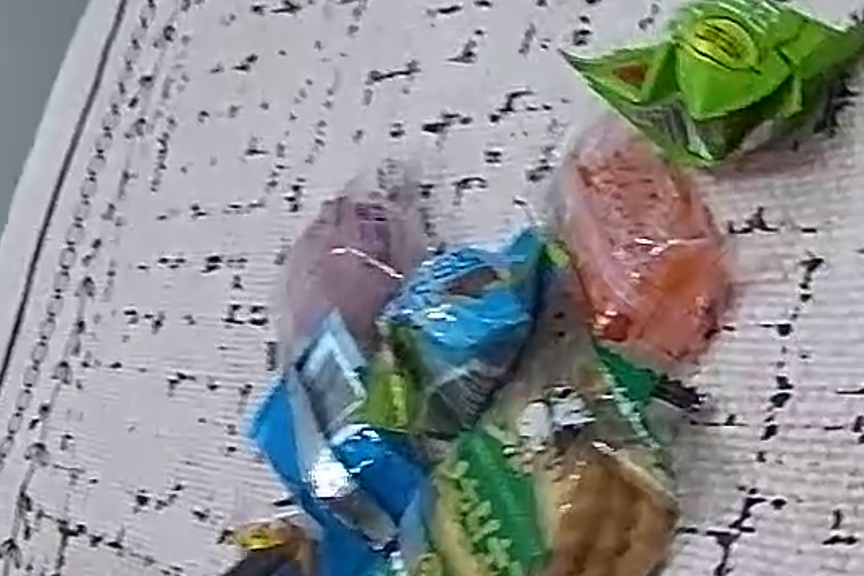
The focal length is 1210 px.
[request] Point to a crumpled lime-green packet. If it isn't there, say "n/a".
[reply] [724, 66]
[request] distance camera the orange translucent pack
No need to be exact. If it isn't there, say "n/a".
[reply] Looking through the camera, the orange translucent pack is about 235 mm away.
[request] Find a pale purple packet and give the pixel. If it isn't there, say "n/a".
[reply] [360, 252]
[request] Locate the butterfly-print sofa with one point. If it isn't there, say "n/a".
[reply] n/a
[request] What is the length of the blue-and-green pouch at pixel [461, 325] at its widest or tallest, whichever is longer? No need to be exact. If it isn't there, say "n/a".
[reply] The estimate for the length of the blue-and-green pouch at pixel [461, 325] is 45 mm.
